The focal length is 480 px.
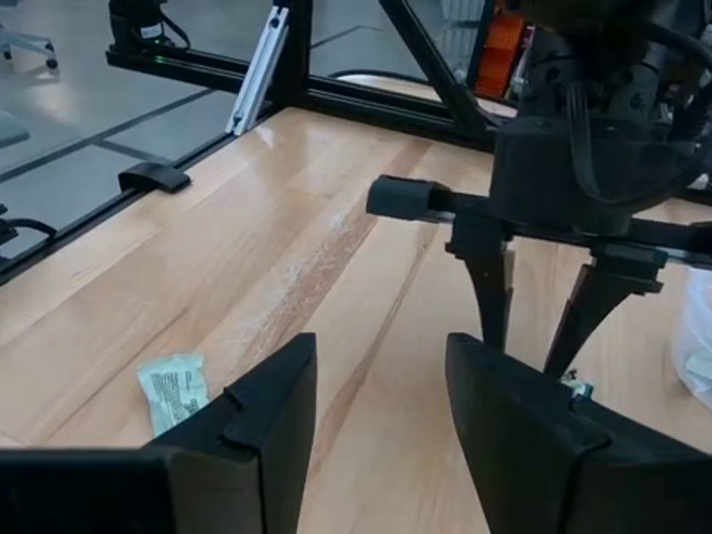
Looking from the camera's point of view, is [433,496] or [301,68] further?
[301,68]

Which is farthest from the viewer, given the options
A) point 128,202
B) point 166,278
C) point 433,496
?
point 128,202

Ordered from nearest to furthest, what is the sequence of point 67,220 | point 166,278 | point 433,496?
1. point 433,496
2. point 166,278
3. point 67,220

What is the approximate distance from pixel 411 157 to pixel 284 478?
17.97 inches

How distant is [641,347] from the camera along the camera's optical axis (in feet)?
1.007

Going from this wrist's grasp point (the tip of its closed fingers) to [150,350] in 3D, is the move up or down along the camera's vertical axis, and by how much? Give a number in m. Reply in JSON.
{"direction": "down", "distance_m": 0.028}

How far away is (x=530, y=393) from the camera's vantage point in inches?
2.99

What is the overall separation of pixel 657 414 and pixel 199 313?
0.266m

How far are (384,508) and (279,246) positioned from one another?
19.9cm

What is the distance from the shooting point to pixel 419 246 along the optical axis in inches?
14.61

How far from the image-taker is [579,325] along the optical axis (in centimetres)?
22.4

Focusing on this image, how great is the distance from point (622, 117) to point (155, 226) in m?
0.306

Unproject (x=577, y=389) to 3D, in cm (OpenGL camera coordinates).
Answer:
(12.4, -6.9, -27.5)

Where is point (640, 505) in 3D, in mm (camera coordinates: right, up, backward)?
(29, -24, -50)

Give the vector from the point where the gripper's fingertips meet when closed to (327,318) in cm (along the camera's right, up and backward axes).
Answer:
(-2.4, -1.3, -18.9)

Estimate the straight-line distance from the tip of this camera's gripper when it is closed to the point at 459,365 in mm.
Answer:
20

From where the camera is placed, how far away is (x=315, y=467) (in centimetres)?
22.0

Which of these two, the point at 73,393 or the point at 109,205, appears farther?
the point at 109,205

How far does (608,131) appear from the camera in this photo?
0.176 metres

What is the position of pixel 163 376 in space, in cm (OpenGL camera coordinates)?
(-9.8, -5.6, -24.0)

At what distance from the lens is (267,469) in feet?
0.199

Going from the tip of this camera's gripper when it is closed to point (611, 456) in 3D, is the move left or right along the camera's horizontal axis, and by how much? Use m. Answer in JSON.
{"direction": "right", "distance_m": 0.025}

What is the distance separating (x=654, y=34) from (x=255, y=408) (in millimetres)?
195

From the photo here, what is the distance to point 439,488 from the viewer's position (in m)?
0.219

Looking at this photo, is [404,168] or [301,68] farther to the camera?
[301,68]

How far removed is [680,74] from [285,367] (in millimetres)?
200

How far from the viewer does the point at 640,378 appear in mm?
286
